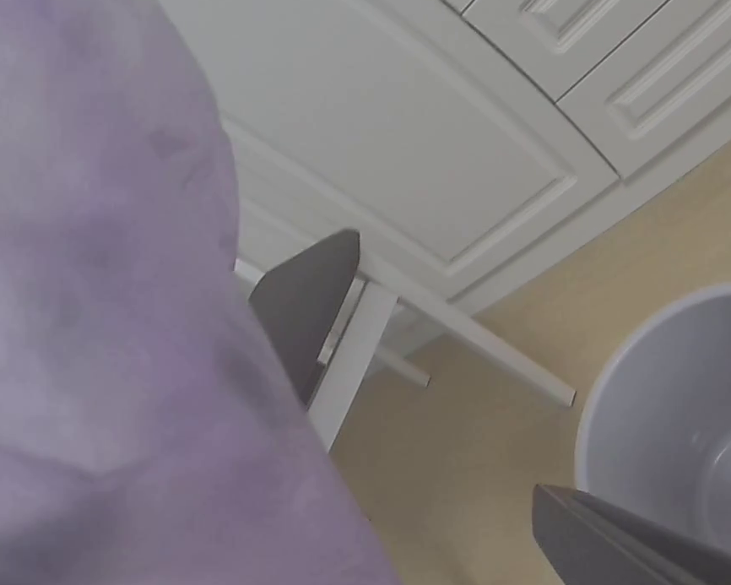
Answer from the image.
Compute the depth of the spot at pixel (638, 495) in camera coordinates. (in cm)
34 centimetres from the camera.
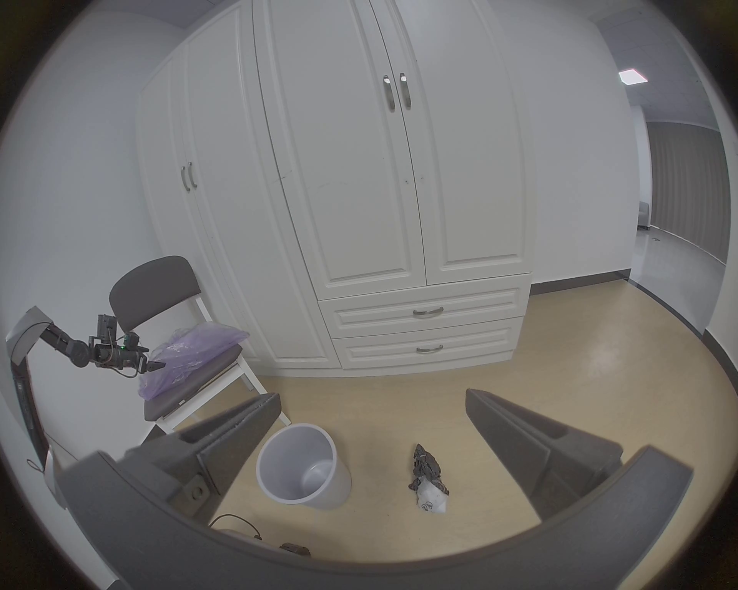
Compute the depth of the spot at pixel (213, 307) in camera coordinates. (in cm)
82 centimetres from the camera.
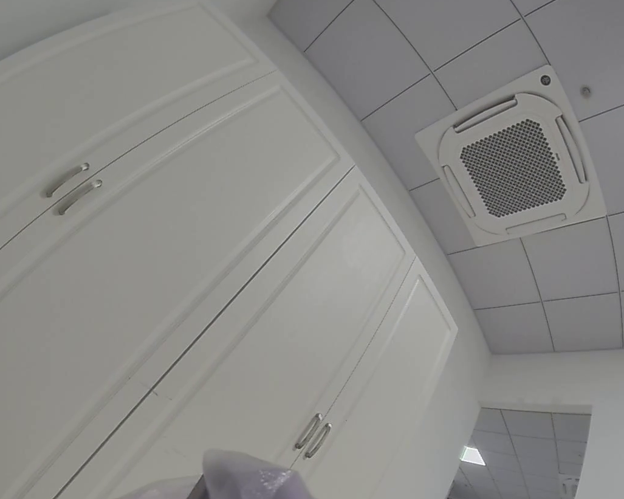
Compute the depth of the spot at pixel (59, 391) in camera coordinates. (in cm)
40 centimetres from the camera.
